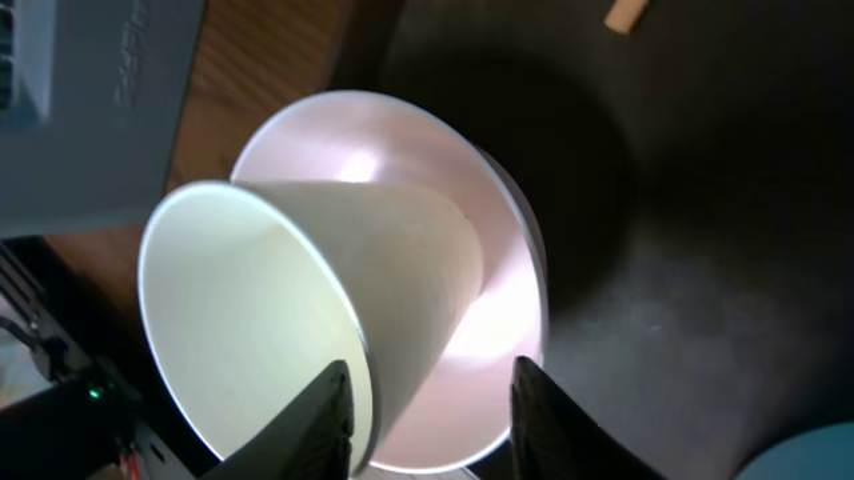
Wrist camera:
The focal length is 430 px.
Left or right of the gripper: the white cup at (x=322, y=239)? Left
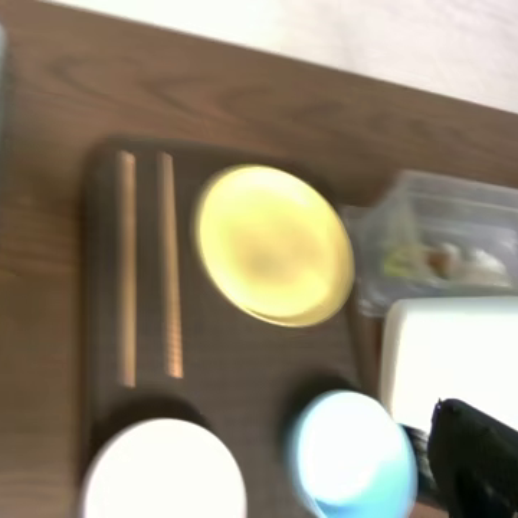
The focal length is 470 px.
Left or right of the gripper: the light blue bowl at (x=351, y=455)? Right
